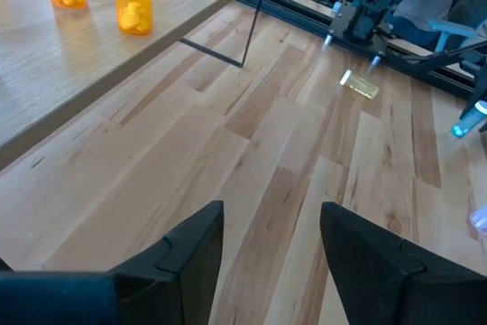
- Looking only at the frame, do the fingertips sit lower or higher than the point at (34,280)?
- Higher
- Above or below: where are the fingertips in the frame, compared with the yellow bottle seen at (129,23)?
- Below
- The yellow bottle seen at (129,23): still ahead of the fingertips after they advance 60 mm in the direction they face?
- Yes
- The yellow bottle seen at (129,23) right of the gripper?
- No
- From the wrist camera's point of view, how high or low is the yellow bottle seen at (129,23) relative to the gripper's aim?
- 78 mm up
